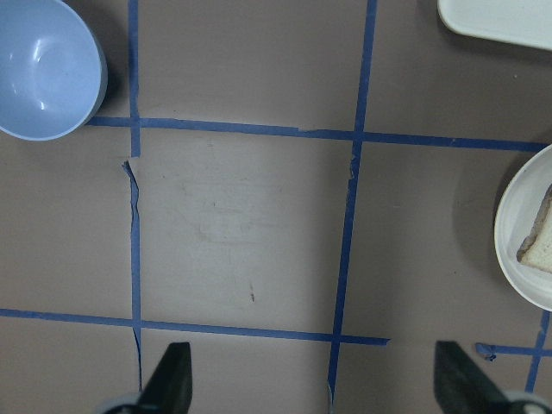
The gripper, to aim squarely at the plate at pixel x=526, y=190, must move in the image up.
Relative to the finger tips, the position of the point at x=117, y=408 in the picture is lower.
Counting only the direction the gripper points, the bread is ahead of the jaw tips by 0.267 m.
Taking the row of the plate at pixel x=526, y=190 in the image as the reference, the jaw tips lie below it.
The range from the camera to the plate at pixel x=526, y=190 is 0.429 m.
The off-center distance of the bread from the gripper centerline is 0.260 m to the right.
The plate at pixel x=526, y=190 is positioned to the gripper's right.
